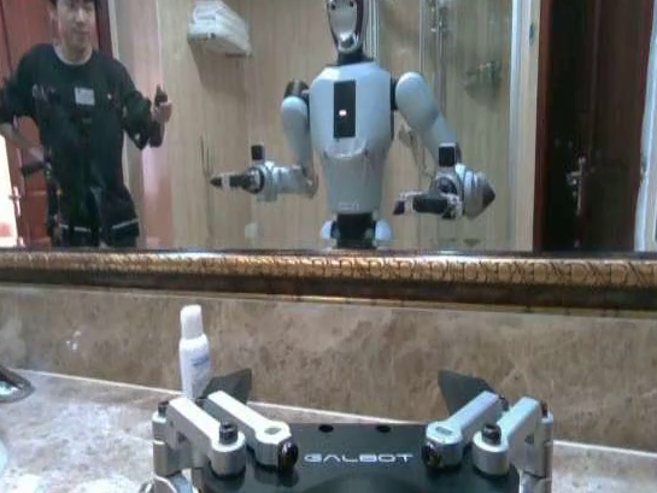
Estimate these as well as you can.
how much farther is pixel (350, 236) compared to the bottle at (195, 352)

Close to 0.85 m.

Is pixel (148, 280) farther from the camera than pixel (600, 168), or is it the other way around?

Looks like pixel (600, 168).

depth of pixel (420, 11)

It's roughly 2.43 m from the lens.

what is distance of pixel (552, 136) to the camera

Pixel (552, 136) sits about 1.40 m away.

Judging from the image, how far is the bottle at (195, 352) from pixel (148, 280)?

Approximately 0.19 m.

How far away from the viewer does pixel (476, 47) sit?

It's about 2.37 m away.

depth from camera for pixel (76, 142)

Roughly 1.54 m.

